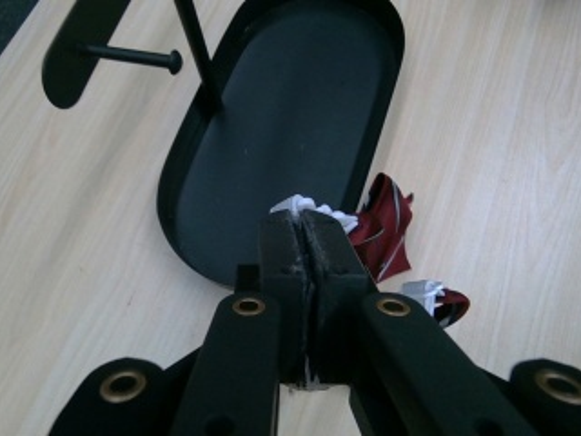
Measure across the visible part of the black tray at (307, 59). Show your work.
Real size ≈ 15.6 cm
Edge pixels: (192, 105), (369, 164)
Apparent size = √((369 − 192)² + (164 − 105)²) = 187 px
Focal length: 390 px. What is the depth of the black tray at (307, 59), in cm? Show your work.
Distance = focal length × real size ÷ apparent size = 390 × 15.6 ÷ 187 = 32.5 cm
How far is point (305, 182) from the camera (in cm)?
32.3
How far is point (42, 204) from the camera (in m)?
0.35
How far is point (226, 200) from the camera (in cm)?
32.4
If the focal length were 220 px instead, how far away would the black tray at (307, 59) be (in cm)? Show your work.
Distance = focal length × real size ÷ apparent size = 220 × 15.6 ÷ 187 = 18.4 cm
